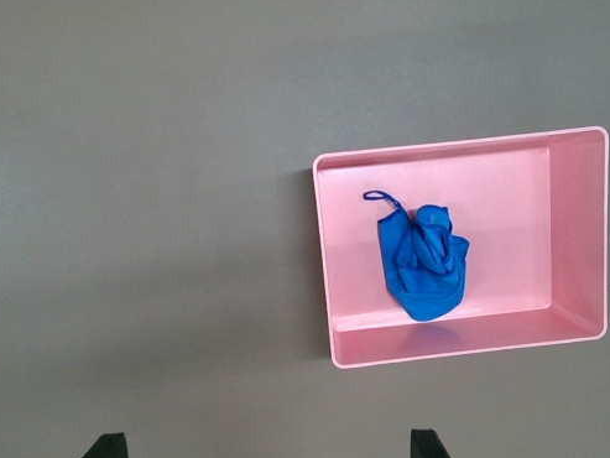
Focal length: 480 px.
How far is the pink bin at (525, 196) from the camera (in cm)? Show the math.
Actual span: about 32.8 cm
Edge pixels: (323, 262), (605, 233)
Span in pixels = sqrt((605 - 323)^2 + (262 - 233)^2) = 283 px
Distance from the camera = focal length * actual span / span in pixels = 480 * 32.8 / 283 = 55.6 cm
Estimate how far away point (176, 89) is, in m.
0.579
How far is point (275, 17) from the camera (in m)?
0.566
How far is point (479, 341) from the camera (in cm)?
57.7
